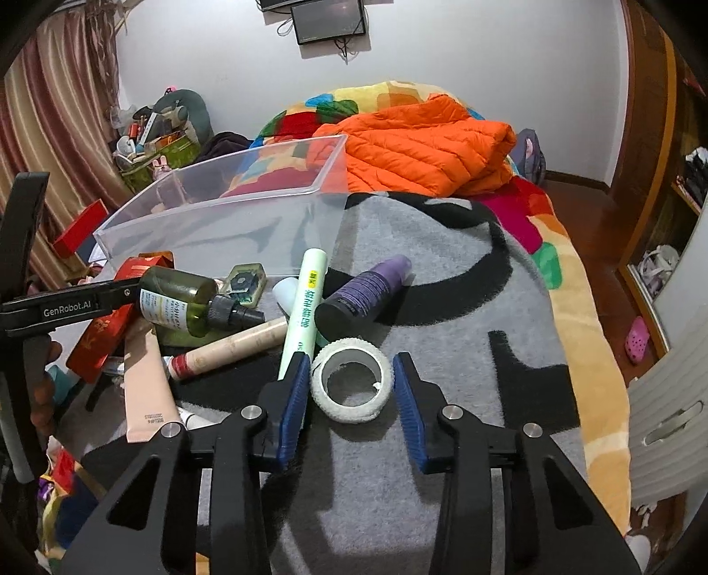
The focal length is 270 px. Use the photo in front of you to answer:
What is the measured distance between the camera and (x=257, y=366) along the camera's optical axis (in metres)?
0.151

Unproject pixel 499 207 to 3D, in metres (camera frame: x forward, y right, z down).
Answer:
(0.454, 0.293, -0.167)

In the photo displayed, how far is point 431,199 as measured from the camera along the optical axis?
0.246m

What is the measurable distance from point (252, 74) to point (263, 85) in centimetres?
11.5

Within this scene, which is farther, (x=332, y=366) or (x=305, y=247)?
(x=305, y=247)

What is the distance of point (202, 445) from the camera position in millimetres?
62

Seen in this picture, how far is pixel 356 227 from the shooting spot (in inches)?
9.92

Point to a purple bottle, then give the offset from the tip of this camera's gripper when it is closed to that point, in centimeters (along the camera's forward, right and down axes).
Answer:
[363,297], offset (1.4, 0.7, -3.5)

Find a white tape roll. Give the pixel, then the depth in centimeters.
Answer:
(352, 384), 14.0 centimeters

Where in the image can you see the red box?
[106, 319]

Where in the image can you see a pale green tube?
(305, 310)

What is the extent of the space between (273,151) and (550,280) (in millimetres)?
434

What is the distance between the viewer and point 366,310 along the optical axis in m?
0.141

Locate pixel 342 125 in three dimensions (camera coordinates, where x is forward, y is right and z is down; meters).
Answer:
(0.557, -0.014, -0.396)

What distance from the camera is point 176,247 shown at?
19.8cm

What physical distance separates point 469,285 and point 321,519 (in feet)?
0.557

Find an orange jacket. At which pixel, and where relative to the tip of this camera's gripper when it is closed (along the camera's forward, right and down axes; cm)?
(421,146), offset (31.5, 13.4, -31.0)

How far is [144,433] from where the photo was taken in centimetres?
9.5

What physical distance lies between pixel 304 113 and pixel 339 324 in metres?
0.864

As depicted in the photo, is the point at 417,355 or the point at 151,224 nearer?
the point at 417,355

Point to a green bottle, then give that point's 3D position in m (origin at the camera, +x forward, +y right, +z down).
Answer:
(190, 303), at (0.148, -0.097, 0.006)

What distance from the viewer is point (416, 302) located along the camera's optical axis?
179 mm

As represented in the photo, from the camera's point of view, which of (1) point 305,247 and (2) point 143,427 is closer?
(2) point 143,427
